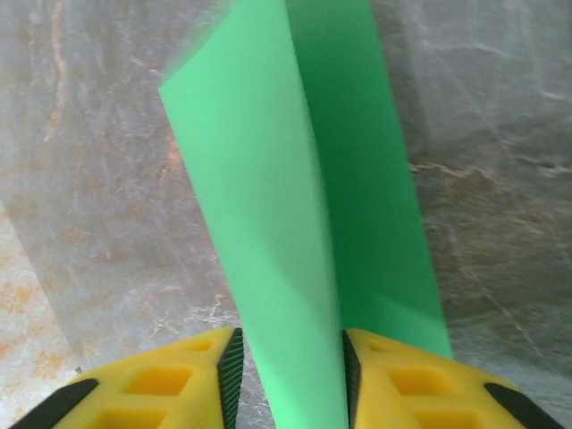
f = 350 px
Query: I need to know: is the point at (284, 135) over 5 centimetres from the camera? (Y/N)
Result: Y.
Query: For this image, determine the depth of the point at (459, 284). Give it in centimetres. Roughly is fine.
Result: Approximately 9 centimetres.
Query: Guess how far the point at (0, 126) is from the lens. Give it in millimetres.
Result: Approximately 354 millimetres.
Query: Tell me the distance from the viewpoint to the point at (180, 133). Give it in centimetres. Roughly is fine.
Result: Approximately 14 centimetres.
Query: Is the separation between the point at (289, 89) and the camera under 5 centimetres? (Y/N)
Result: N.
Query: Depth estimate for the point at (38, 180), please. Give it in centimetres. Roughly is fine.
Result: Approximately 33 centimetres.
